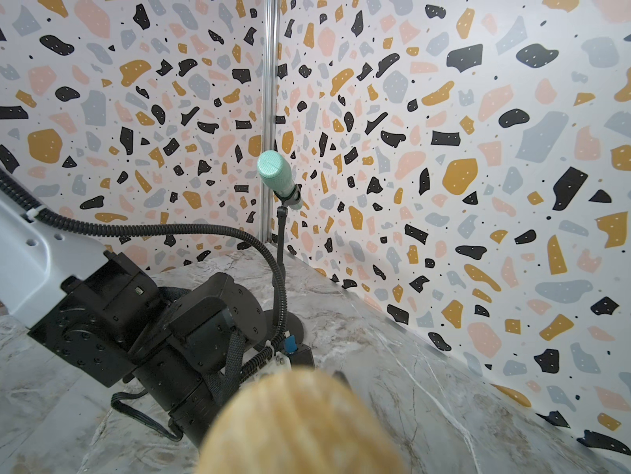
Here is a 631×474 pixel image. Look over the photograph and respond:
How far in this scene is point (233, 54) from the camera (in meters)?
0.72

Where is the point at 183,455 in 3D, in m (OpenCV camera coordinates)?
(-0.173, 0.266, 0.340)

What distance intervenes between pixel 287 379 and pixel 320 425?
0.02m

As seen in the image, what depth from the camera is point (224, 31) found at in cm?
69.1

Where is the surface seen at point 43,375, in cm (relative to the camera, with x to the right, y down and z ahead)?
(-44.0, 20.8, 40.8)

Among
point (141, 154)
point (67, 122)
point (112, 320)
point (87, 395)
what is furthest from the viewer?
point (141, 154)

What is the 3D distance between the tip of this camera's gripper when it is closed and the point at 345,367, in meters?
0.45

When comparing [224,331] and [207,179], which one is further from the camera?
[207,179]

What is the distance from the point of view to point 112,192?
63.3 cm

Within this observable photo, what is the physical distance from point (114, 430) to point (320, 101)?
29.13 inches

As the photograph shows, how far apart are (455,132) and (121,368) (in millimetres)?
581

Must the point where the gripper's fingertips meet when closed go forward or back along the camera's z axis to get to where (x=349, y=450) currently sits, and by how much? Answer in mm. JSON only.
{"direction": "back", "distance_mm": 30}

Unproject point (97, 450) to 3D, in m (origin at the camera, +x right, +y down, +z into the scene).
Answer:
(-0.282, 0.257, 0.331)

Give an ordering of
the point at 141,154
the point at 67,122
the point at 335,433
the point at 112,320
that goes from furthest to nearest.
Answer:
the point at 141,154 → the point at 67,122 → the point at 112,320 → the point at 335,433

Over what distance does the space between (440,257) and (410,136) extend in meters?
0.24

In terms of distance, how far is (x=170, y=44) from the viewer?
62.4cm

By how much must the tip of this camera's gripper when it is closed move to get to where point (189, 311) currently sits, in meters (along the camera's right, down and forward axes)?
(-0.100, 0.007, 0.119)

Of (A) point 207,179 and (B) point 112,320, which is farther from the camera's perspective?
(A) point 207,179

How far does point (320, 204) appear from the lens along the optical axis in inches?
30.61

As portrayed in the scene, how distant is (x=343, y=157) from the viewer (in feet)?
2.26

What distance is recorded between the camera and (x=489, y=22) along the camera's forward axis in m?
0.44

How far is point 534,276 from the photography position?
1.512 ft

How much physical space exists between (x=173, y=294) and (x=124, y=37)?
62.2 centimetres

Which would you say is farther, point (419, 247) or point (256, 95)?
point (256, 95)

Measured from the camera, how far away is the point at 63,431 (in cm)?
34.4

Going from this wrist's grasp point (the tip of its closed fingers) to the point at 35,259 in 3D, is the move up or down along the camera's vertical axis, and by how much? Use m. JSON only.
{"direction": "up", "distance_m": 0.035}

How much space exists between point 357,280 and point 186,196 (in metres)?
0.54
